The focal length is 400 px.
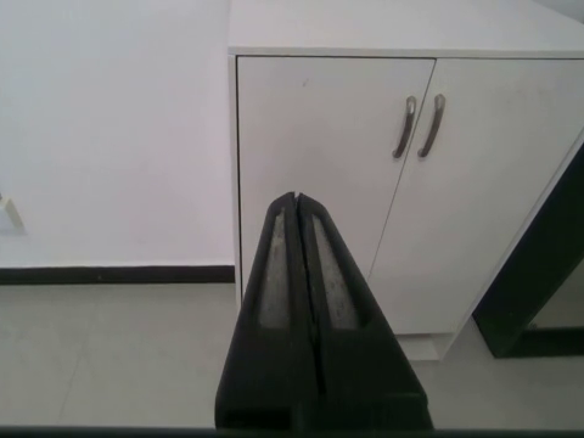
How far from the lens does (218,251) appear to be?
3.901 feet

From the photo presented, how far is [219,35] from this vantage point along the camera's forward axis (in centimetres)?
77.8

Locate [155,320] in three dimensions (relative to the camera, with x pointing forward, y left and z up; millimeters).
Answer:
(1155, 409, -303)

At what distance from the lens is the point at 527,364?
46.82 inches

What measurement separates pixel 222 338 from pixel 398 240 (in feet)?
2.018

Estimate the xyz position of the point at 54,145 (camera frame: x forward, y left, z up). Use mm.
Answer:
(904, 563, 174)

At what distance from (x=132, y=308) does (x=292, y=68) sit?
0.928 metres

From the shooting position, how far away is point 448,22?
639mm

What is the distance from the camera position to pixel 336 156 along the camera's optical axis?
64.3 centimetres

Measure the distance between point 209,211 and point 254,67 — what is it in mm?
611

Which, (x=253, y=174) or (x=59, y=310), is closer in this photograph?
(x=253, y=174)

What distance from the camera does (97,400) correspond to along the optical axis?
0.986 metres

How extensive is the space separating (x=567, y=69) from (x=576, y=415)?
0.964 meters

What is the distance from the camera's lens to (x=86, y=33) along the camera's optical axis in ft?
2.499

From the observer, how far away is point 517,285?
3.512ft

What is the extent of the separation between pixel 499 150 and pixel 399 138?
0.177 meters

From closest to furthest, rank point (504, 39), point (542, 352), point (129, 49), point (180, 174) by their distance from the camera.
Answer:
point (504, 39) < point (129, 49) < point (180, 174) < point (542, 352)

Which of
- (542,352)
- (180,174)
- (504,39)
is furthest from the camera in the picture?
(542,352)

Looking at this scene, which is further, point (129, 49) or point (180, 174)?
point (180, 174)

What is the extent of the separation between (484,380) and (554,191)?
0.555 metres

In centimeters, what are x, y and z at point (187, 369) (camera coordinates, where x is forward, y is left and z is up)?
(106.9, 28.7, -41.3)

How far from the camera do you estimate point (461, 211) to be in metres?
0.763
